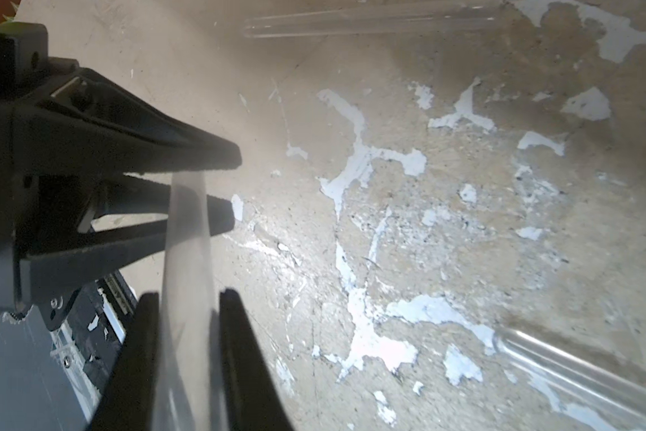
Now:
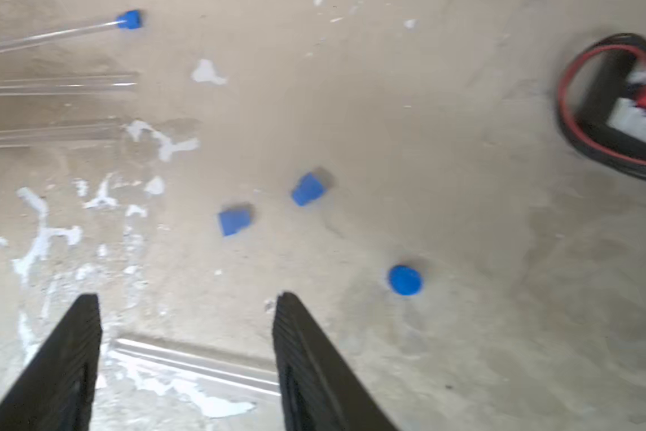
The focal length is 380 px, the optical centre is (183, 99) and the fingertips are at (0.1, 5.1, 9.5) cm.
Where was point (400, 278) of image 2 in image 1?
out of view
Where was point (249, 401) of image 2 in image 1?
out of view
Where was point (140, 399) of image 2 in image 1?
[558, 425]
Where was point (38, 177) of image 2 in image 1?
[346, 76]
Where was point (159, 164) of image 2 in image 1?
[597, 66]
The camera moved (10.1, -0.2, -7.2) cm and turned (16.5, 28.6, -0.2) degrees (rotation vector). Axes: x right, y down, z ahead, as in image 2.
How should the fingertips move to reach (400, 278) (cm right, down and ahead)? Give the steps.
Same point in image 1: out of view, so can't triangulate
Depth by eye ≈ 22.9 cm
Right of the camera ≈ 13.1 cm
Down from the camera ≈ 10.1 cm
From the fingertips = (right, down, depth) − fingertips = (13.1, 10.1, 22.9) − (0.1, 5.1, 9.5) = (13.0, 5.0, 13.4) cm
Is that point where the fingertips would close? no
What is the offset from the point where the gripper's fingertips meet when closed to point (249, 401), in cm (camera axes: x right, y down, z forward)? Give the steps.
Same point in image 1: out of view, so can't triangulate
Depth by eye ≈ 23.4 cm
Right of the camera ≈ 4.1 cm
Down from the camera ≈ 17.4 cm
From the fingertips = (right, down, depth) − fingertips = (4.1, 17.4, 23.4) − (0.1, 5.1, 9.5) = (4.0, 12.3, 13.9) cm
Is that point where the fingertips would close? no
